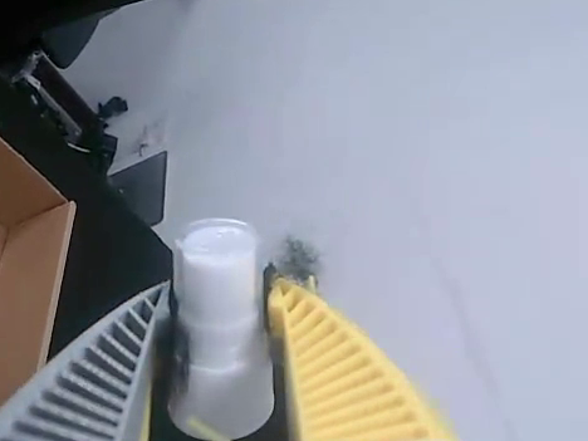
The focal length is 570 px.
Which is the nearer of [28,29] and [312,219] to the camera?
[28,29]

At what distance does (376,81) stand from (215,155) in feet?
1.249

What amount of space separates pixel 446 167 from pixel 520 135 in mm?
112

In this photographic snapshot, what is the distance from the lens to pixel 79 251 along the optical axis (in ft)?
1.408

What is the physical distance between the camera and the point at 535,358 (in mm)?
706

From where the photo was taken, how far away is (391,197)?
92.9 cm

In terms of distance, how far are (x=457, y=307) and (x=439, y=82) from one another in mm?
410

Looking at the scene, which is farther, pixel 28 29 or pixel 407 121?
pixel 407 121

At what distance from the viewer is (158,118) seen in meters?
1.433

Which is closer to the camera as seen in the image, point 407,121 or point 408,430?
point 408,430

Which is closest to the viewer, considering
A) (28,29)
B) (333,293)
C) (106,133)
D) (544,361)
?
(28,29)

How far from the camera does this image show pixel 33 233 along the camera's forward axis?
33.8cm

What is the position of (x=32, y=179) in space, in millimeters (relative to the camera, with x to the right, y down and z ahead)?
(-155, -24, 329)

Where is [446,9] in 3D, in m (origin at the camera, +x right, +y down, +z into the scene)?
(0.277, -0.384, 1.058)

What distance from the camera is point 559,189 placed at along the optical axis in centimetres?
79.2

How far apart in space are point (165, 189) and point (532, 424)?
872mm

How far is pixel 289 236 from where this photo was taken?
1006mm

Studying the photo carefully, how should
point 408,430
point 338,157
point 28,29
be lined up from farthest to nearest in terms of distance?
point 338,157, point 28,29, point 408,430

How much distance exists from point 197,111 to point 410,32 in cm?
53.1

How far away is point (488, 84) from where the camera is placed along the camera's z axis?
0.936m

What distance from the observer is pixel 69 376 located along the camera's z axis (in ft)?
0.304

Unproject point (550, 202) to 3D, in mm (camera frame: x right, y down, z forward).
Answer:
(341, -24, 790)

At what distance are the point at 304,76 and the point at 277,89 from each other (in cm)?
6.9
